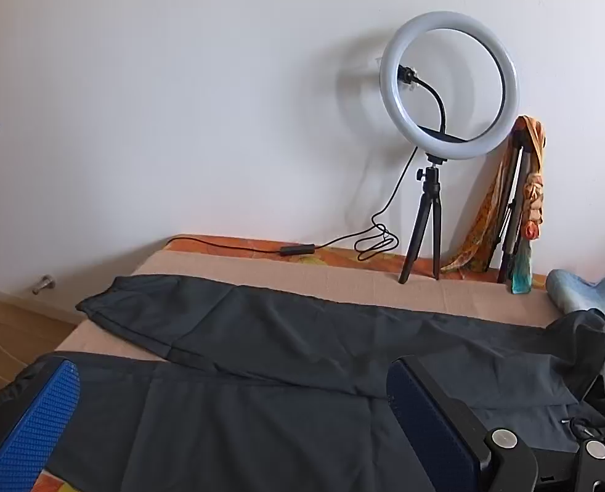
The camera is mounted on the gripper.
Measured from the camera, point <114, 259> is 0.837 metres away.
The straight-line distance between point <414, 47> and point <114, 259> is 0.803 metres.
Subtracting the depth of point <414, 47> from that of point <385, 184> gives 0.109 metres.
From where the picture was taken, point <216, 46> is about 0.619 metres away.
In terms of distance to the camera, between point <145, 411> and point <171, 231> the larger belongs to point <171, 231>.
Measured in 3D, the distance from point <216, 46> to point <171, 231> is 0.401 metres.
The vector from point <145, 411> to point <385, 184> has a length of 0.553 metres.
